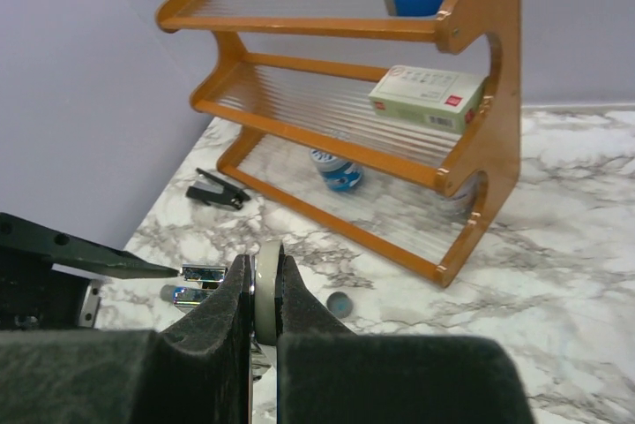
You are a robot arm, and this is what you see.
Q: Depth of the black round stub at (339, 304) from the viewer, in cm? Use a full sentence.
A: The depth of the black round stub at (339, 304) is 50.9 centimeters.
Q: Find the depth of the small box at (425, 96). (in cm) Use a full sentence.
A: The distance from the camera to the small box at (425, 96) is 39.4 centimeters.
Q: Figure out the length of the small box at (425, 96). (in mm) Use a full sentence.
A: The physical length of the small box at (425, 96) comes to roughly 113 millimeters.
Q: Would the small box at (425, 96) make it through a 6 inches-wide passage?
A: yes
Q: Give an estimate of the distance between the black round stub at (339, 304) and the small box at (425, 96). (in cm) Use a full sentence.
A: The straight-line distance between the black round stub at (339, 304) and the small box at (425, 96) is 27.6 centimeters.
